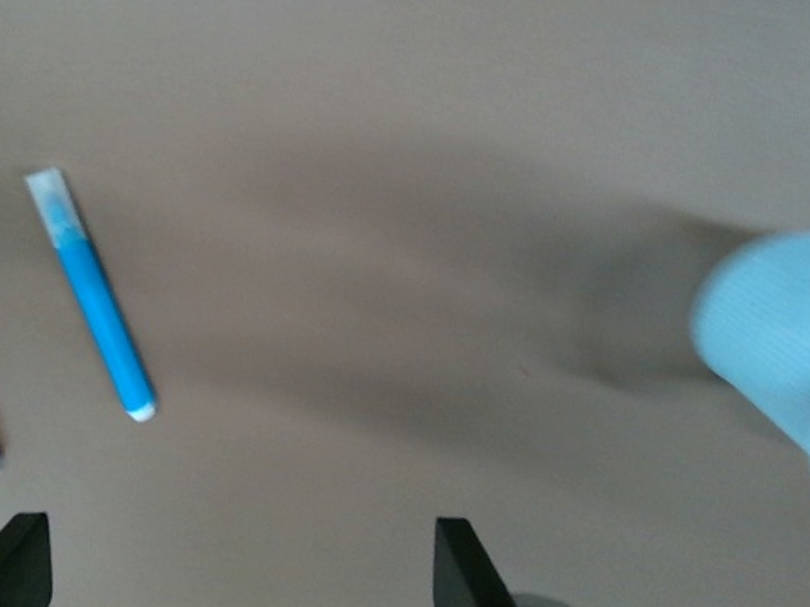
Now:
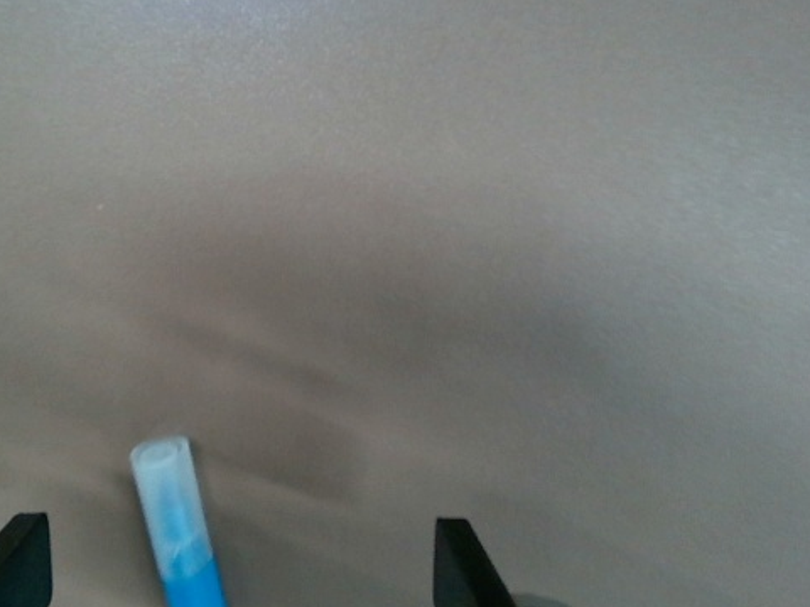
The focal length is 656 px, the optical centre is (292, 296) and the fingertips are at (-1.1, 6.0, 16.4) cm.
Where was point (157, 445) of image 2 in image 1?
[39, 172]
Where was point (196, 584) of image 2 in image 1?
[75, 251]
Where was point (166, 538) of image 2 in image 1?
[51, 221]
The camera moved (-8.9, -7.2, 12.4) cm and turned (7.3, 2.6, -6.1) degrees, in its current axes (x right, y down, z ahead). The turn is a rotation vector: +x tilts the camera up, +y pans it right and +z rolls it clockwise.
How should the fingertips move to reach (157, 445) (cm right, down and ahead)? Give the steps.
In image 1: (39, 172)
Lens distortion: small
With the camera's turn undone = (39, 172) rotated by (-7.3, -2.6, 6.1) degrees = (20, 228)
Shift in y = 228 - 445 = -217 px
Pixels from centre = 228 - 296 = -68 px
Depth = (focal length · move down - pixels from centre · move ahead) / shift = (656 · (-7.2) - (-68) · 12.4) / (-217) = (-4723.2 - (-843.2)) / (-217) = -3880 / (-217) = 17.9 cm
Right of the camera = (x - centre x) · depth / focal length = (157 - 292) · 17.9 / 656 = -3.7 cm
Down from the camera = (y - centre y) · depth / focal length = (445 - 296) · 17.9 / 656 = 4.1 cm
Offset = (right, down, depth) - fingertips = (-3.7, 4.1, 17.9) - (-1.1, 6.0, 16.4) = (-2.6, -1.9, 1.5) cm
Between the fingers? no
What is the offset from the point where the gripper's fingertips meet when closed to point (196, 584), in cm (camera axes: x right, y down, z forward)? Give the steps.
In image 1: (75, 251)
Lens distortion: small
With the camera's turn undone = (75, 251) rotated by (-7.3, -2.6, 6.1) degrees = (44, 310)
Shift in y = 310 - 584 = -274 px
Pixels from centre = 310 - 296 = 14 px
Depth = (focal length · move down - pixels from centre · move ahead) / shift = (656 · (-7.2) - 14 · 12.4) / (-274) = (-4723.2 - 173.6) / (-274) = -4896.8 / (-274) = 17.9 cm
Right of the camera = (x - centre x) · depth / focal length = (196 - 292) · 17.9 / 656 = -2.6 cm
Down from the camera = (y - centre y) · depth / focal length = (584 - 296) · 17.9 / 656 = 7.9 cm
Offset = (right, down, depth) - fingertips = (-2.6, 7.9, 17.9) - (-1.1, 6.0, 16.4) = (-1.5, 1.9, 1.5) cm
Between the fingers? no
